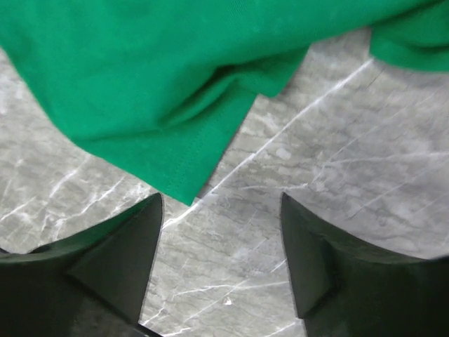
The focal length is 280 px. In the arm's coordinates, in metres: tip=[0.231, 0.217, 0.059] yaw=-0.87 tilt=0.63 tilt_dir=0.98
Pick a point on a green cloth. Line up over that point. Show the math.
Green cloth: at (150, 83)
Where the gripper would land: (236, 176)
Gap right in the image ≈ -0.037 m
Gap up in the image ≈ 0.061 m
Image right, in the arm's axes = (cos(yaw), sin(yaw)) = (cos(-0.87), sin(-0.87)) = (0.645, -0.764)
Image up, in the arm's axes = (-sin(yaw), cos(yaw)) = (0.764, 0.645)
Move = gap right × image right + gap up × image up = -0.037 × (0.645, -0.764) + 0.061 × (0.764, 0.645) = (0.023, 0.068) m
New position = tip + move = (0.231, 0.217) + (0.023, 0.068) = (0.254, 0.285) m
Distance to move = √(0.023² + 0.068²) = 0.072 m
Lined up before the move (within 0.02 m)? 0.072 ≥ 0.02, so no
